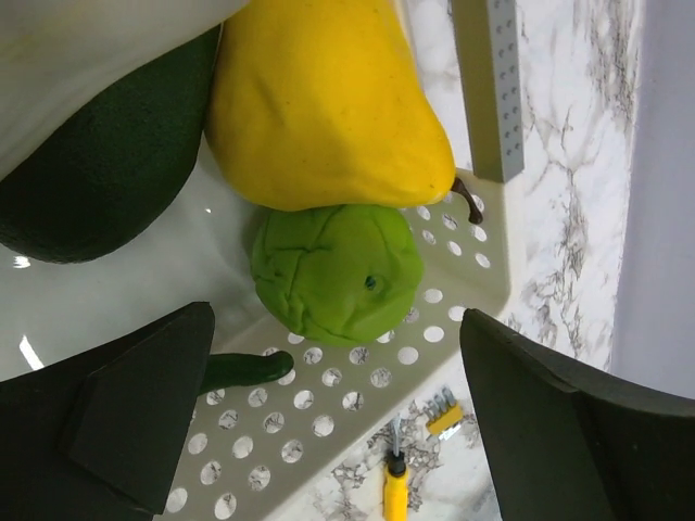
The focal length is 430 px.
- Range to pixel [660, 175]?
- 369 millimetres
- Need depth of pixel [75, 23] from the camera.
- 62 millimetres
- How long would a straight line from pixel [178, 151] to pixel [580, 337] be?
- 489 millimetres
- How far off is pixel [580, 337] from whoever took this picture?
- 477 millimetres
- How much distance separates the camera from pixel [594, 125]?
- 319 millimetres
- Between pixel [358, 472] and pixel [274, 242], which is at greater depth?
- pixel [358, 472]
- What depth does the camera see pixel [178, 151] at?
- 112 millimetres
